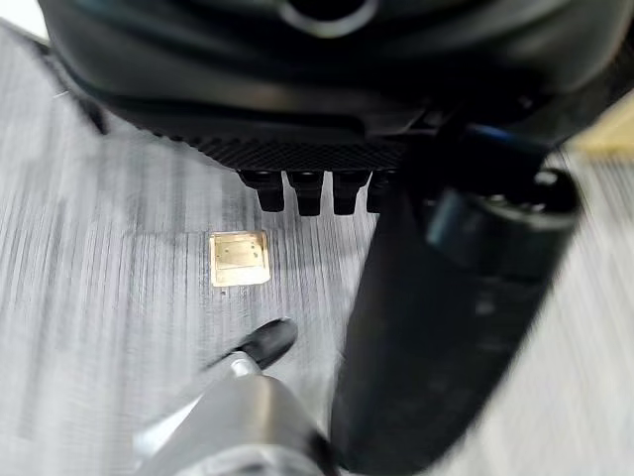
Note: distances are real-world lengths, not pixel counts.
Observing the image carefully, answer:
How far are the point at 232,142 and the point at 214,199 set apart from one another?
2.233 ft

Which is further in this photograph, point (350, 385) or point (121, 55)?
point (350, 385)

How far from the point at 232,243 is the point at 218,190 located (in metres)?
0.134

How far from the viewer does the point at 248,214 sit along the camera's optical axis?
2.274ft

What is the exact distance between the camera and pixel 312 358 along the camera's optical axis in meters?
0.613

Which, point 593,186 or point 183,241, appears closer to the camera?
point 183,241

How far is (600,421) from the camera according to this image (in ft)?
2.222

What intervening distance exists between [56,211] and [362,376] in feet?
2.690

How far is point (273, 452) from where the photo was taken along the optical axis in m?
0.116

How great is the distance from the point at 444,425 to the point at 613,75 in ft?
0.233

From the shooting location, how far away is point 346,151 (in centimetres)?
6.8

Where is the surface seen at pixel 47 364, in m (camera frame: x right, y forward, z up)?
(-0.526, 0.553, -0.210)

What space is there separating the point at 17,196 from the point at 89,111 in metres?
0.233

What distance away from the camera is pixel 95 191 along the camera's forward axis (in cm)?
65.7

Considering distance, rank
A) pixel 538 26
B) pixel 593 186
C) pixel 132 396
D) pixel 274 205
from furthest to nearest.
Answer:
pixel 593 186 → pixel 132 396 → pixel 274 205 → pixel 538 26

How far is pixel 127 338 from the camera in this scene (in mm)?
581

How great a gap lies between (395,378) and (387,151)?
0.048m

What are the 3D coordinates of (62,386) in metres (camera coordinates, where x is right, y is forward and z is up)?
(-0.491, 0.547, -0.247)

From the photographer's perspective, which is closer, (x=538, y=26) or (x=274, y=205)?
(x=538, y=26)

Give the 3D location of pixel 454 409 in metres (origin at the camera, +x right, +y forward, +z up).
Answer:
(0.025, 0.062, -0.032)

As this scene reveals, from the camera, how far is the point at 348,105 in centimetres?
5.0

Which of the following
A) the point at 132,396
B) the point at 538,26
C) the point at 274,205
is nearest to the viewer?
the point at 538,26

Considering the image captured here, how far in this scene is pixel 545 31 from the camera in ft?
0.136
